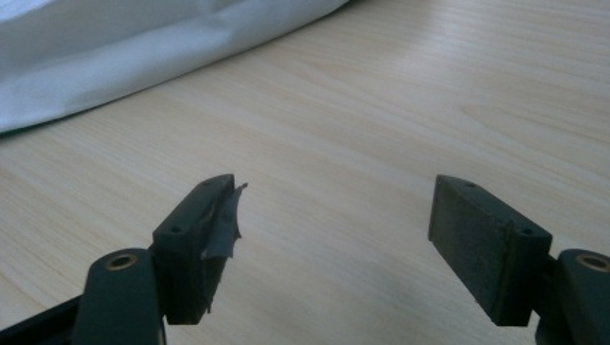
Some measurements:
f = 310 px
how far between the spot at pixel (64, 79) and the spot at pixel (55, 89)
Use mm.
10
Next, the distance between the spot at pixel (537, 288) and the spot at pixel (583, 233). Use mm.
136
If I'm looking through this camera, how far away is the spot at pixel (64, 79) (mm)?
249
